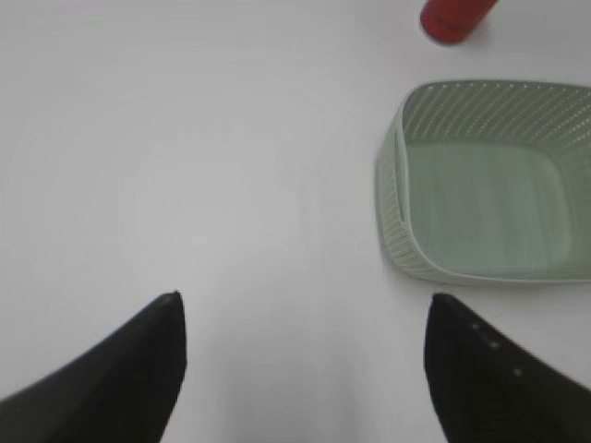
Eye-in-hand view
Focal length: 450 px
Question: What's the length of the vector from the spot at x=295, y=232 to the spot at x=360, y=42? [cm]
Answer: ~21.5 cm

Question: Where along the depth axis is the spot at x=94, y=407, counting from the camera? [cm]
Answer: ~7.0 cm

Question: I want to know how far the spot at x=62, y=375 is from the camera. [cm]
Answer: ~8.0 cm

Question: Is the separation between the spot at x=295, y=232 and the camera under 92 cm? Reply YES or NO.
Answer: YES

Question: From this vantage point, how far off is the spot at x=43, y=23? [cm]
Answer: ~41.2 cm

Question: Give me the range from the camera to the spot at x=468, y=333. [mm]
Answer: ~94 mm

